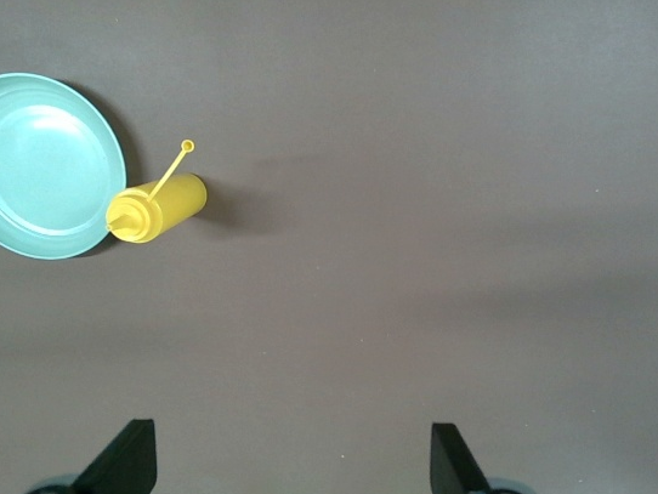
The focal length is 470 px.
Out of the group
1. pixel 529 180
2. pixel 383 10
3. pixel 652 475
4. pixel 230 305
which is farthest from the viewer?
pixel 652 475

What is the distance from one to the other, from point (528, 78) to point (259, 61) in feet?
0.93

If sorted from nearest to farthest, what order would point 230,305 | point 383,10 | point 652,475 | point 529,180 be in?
point 383,10, point 529,180, point 230,305, point 652,475

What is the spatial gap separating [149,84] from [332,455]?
0.50 meters

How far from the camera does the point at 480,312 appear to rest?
0.56m

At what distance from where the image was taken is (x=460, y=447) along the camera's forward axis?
127mm

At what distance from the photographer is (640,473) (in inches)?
23.94

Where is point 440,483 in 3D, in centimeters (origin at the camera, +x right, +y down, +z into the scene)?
(3.2, 6.9, 13.3)

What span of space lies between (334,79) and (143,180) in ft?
0.78

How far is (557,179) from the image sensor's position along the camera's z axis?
1.700 feet

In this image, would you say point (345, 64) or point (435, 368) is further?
point (435, 368)

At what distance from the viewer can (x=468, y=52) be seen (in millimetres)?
490

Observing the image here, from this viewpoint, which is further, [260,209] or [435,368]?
[435,368]

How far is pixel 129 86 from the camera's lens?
0.51 meters

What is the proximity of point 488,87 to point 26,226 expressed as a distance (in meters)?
0.54

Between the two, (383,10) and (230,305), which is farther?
(230,305)

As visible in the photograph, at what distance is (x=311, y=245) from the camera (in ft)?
1.78

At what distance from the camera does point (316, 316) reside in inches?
22.27

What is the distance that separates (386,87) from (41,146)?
1.255 feet

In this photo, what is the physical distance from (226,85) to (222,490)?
0.53 meters

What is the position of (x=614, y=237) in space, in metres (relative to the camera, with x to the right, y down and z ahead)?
(0.326, -0.011, 0.532)

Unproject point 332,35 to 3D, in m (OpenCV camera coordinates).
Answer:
(0.003, -0.217, 0.489)

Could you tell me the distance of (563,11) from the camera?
0.48 m
